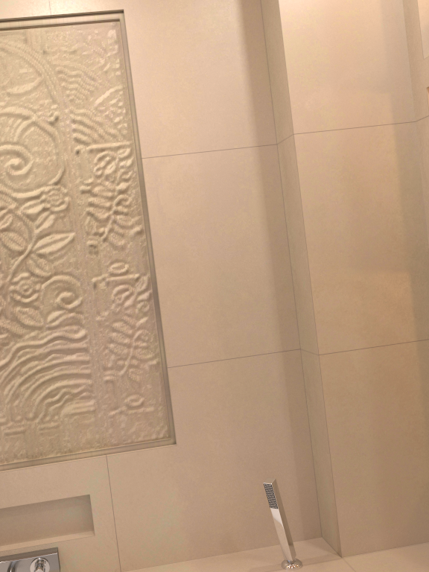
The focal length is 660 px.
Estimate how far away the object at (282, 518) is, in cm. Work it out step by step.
Endpoints: (265, 481), (293, 569)
Physical size ≈ 26.4 cm
Size in the image = √((293 - 265)² + (569 - 481)²) = 92 px
Distance = focal length · physical size / size in the image = 660 · 26.4 / 92 = 189.4 cm
